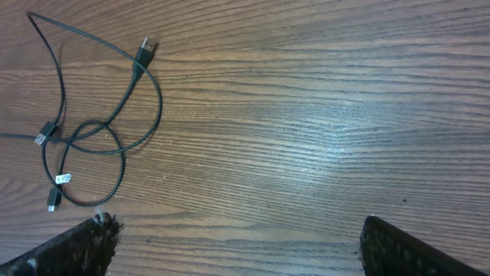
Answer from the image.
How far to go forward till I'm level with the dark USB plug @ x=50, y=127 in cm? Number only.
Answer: 22.0
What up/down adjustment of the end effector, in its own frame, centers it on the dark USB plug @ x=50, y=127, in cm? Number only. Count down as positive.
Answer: 5.0
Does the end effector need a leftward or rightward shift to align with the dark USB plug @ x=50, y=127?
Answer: left
